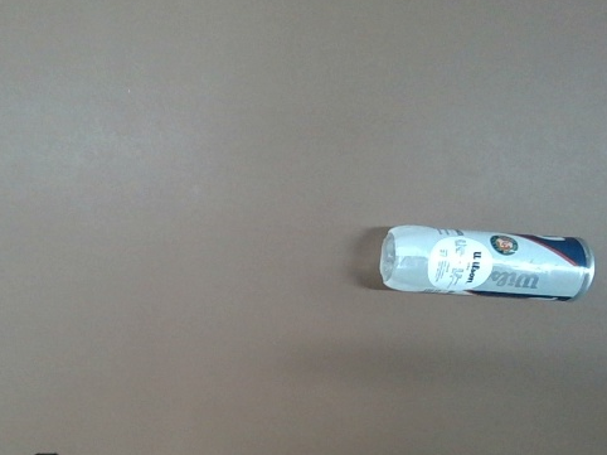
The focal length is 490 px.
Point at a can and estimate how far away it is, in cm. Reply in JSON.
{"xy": [423, 259], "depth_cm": 52.6}
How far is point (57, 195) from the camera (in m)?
0.595
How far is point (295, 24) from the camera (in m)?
0.549
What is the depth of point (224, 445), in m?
0.653
